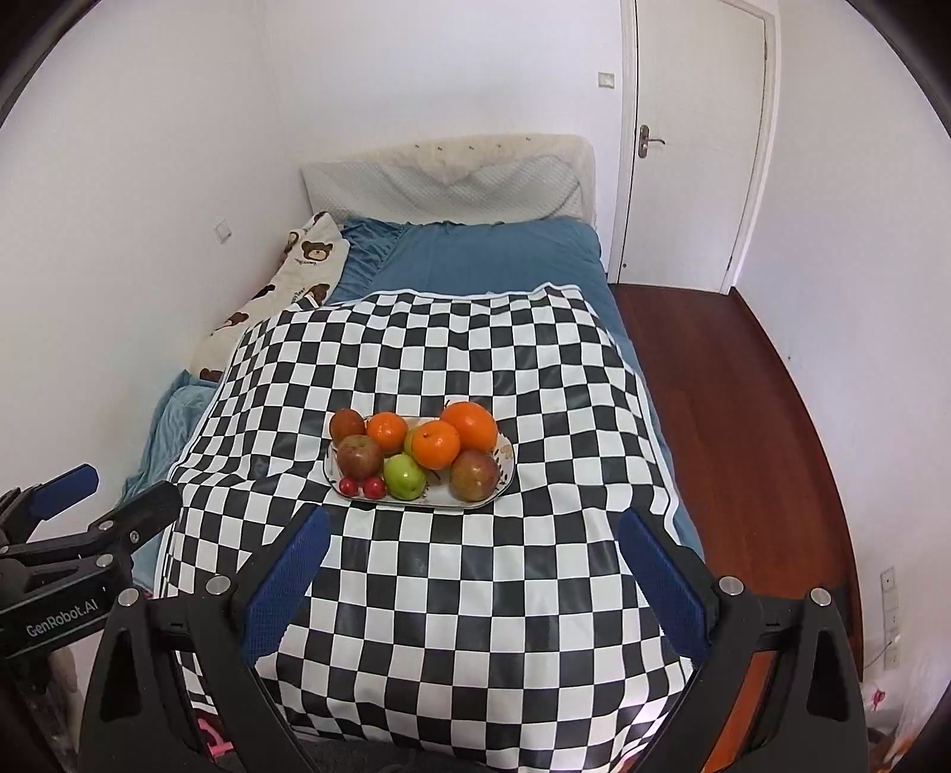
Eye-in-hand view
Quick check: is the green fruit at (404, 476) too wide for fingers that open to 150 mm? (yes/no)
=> no
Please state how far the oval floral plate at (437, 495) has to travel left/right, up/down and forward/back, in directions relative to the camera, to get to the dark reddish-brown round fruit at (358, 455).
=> left by 104 mm / up by 56 mm / back by 21 mm
